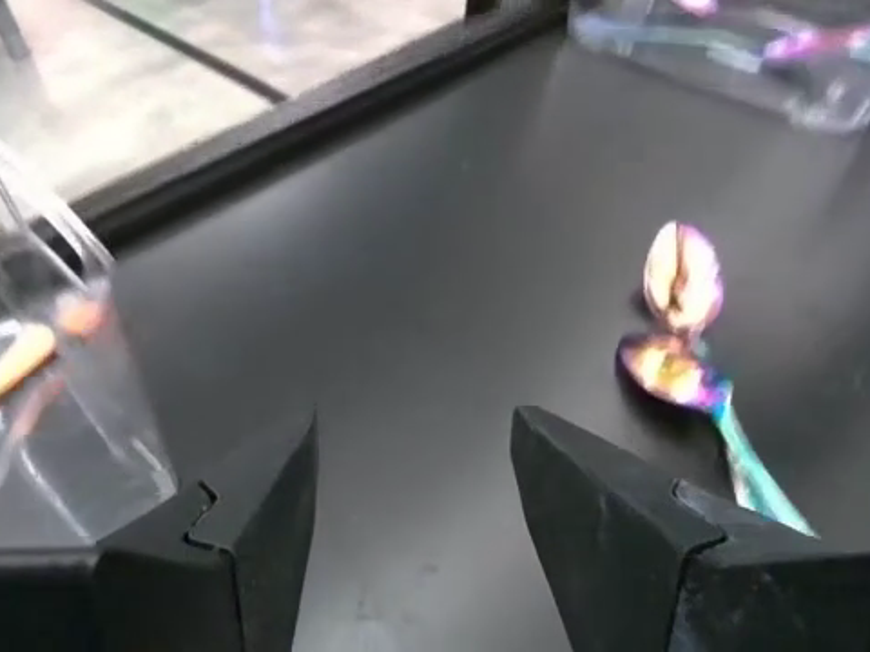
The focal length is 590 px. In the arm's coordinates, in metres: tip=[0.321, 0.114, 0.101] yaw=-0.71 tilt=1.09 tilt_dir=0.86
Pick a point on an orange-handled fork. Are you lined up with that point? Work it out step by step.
Orange-handled fork: pixel (6, 370)
Going straight down, the gripper lands at: (397, 616)
Offset right in the picture: about -0.165 m
Offset up in the picture: about 0.097 m
Picture right, in the arm's axes = (cos(yaw), sin(yaw)) = (cos(-0.71), sin(-0.71)) = (0.758, -0.652)
Picture up, in the arm's axes = (-sin(yaw), cos(yaw)) = (0.652, 0.758)
Move = offset right * picture right + offset up * picture up = -0.165 * (0.758, -0.652) + 0.097 * (0.652, 0.758) = (-0.062, 0.181) m
Target = tip + move = (0.321, 0.114) + (-0.062, 0.181) = (0.259, 0.295) m
Distance to move = sqrt((-0.062)^2 + 0.181^2) = 0.191 m
Lined up (within 0.02 m)? 0.191 >= 0.02, so no
